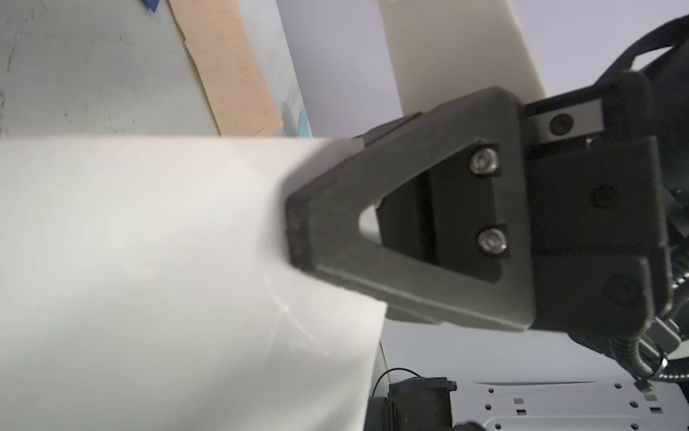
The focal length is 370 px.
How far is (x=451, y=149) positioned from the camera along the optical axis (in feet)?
0.329

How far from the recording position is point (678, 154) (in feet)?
0.534

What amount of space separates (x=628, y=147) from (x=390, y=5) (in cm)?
8.2

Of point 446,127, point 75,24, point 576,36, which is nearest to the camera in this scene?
point 446,127

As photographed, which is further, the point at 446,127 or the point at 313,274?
the point at 446,127

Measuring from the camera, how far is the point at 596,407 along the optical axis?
382 mm

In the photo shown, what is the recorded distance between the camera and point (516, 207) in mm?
115

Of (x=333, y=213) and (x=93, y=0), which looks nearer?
(x=333, y=213)

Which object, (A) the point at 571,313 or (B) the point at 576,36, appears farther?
(B) the point at 576,36

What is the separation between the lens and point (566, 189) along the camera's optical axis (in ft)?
0.396

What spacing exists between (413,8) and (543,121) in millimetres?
55

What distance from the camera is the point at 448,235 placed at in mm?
116

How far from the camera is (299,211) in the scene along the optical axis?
7.1 centimetres

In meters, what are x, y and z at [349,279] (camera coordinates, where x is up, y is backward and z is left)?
(-0.013, -0.077, 0.000)

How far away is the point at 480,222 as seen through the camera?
0.366 ft

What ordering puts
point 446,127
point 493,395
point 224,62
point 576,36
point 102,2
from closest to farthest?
point 446,127 < point 102,2 < point 224,62 < point 493,395 < point 576,36

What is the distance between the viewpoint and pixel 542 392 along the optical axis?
40.5cm

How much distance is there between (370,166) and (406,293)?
0.094 feet

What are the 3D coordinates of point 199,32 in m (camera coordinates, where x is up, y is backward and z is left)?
(0.156, -0.327, 0.133)

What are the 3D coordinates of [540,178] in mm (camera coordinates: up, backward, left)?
(10, -123, -58)

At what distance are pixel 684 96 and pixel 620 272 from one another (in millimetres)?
92

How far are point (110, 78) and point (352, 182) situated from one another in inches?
8.48

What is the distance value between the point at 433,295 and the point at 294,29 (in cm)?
61.3
